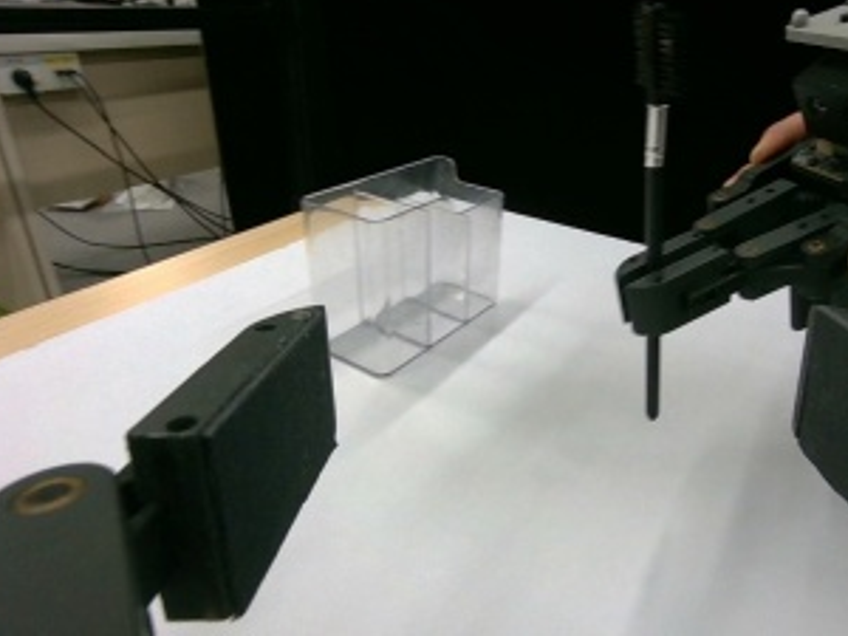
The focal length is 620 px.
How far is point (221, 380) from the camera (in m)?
0.07
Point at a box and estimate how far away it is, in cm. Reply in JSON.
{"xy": [402, 227], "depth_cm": 34.1}
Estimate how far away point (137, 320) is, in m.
0.41
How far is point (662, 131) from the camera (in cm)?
19.9
